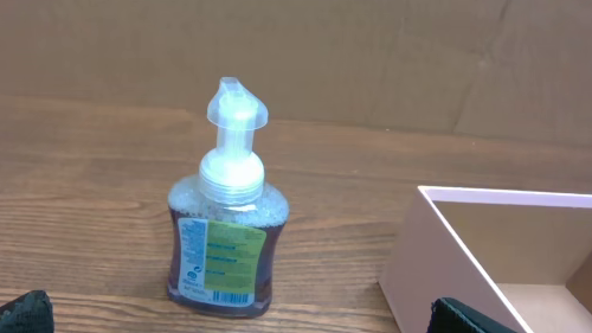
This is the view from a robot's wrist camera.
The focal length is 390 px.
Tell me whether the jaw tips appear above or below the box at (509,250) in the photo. below
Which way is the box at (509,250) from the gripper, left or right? right
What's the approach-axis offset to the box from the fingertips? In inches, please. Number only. 8.0
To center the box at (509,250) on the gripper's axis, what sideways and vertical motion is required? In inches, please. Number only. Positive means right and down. 9.2, 5.3
